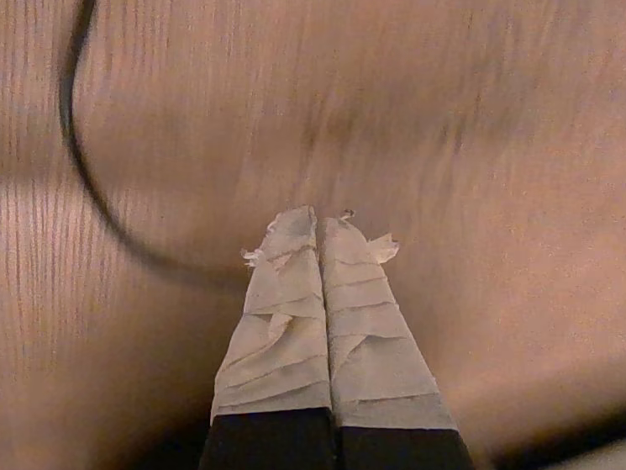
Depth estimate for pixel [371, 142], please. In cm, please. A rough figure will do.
51
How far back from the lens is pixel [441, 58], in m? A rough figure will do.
0.48
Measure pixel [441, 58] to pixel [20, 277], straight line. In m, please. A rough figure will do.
0.39
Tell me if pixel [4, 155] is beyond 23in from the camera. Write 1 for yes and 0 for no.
0
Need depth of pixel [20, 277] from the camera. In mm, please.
412
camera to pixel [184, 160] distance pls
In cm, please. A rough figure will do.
42
